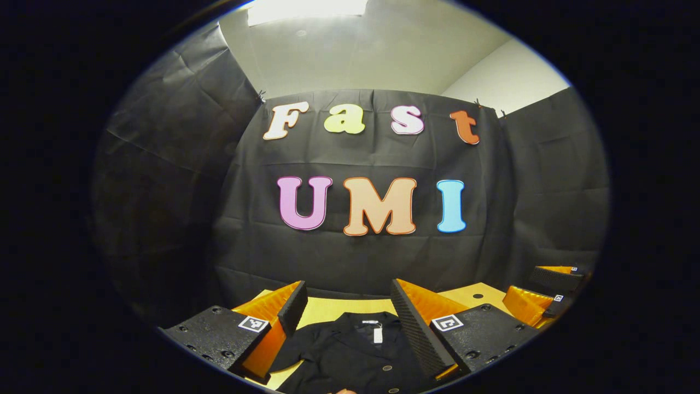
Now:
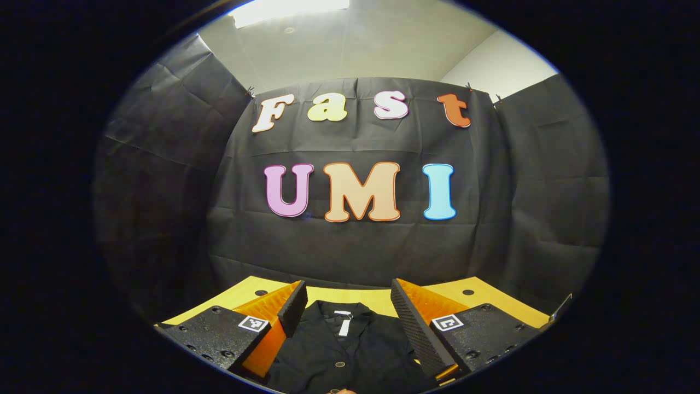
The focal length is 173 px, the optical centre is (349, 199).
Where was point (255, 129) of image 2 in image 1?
[267, 136]
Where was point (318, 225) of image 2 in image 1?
[334, 239]
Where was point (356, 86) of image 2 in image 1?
[372, 98]
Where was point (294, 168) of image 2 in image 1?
[311, 181]
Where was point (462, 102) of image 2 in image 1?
[472, 119]
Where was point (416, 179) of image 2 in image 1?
[431, 195]
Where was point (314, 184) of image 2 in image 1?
[332, 197]
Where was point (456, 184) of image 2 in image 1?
[466, 199]
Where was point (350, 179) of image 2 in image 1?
[370, 194]
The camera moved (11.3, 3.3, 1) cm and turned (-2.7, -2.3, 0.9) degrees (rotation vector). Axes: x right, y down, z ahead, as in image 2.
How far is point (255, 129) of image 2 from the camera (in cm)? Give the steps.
Match in image 1: (267, 136)
Lens distortion: too large to triangulate
Estimated depth ≈ 86.9 cm
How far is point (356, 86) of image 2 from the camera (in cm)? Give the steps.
Match in image 1: (372, 98)
Lens distortion: too large to triangulate
Estimated depth ≈ 77.2 cm
